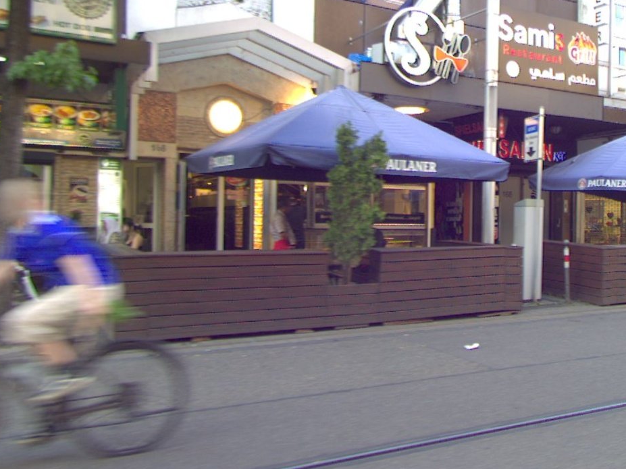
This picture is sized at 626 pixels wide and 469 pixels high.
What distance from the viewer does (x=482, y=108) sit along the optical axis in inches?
473

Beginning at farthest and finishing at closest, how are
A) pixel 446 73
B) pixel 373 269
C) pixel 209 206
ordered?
1. pixel 209 206
2. pixel 446 73
3. pixel 373 269

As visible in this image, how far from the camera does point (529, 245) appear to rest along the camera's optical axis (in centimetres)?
1087

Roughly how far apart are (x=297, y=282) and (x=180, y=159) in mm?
5411

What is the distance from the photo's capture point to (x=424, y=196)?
1519 cm

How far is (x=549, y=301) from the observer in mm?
10559

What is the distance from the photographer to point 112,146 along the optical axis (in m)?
12.7

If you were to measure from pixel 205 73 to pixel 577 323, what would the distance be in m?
8.35

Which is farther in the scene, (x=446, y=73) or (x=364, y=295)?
(x=446, y=73)

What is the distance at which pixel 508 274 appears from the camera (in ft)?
32.3

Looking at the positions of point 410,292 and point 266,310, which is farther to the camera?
point 410,292

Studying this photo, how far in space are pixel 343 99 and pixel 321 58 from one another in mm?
2563

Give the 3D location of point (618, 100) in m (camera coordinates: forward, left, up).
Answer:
(17.74, -8.69, 3.69)

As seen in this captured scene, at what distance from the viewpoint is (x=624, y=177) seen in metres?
12.4

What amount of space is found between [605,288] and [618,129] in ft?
22.8

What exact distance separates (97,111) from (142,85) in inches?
41.6

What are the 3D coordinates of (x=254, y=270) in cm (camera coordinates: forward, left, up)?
(834, 68, -42)

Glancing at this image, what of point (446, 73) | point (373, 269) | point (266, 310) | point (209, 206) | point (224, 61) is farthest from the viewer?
point (209, 206)

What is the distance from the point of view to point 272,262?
331 inches

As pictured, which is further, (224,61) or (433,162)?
(224,61)

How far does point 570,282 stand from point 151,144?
8008mm

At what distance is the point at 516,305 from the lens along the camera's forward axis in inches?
393

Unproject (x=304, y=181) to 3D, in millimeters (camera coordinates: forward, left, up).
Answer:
(14034, 147, 1050)
